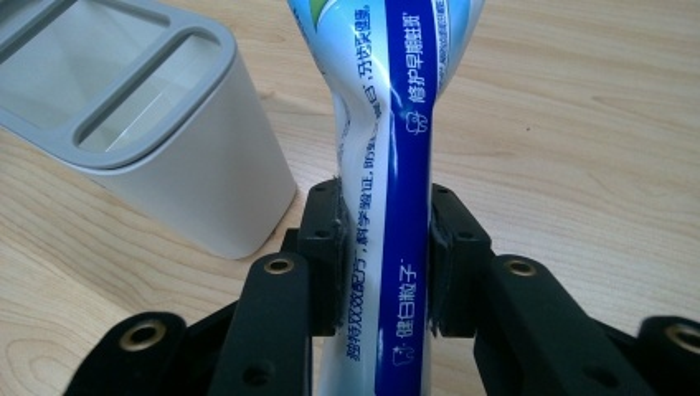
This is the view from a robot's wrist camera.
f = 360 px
How far does the camera sit from the toothpaste tube located at (397, 165)? No need to be exact. -> 0.08 m.
Depth reading at the spot at pixel (692, 249)? No need to be exact. -> 0.19 m.
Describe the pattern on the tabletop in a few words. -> light wood grain
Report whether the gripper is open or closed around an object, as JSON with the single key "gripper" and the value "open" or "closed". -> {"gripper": "closed"}
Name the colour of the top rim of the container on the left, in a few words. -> grey
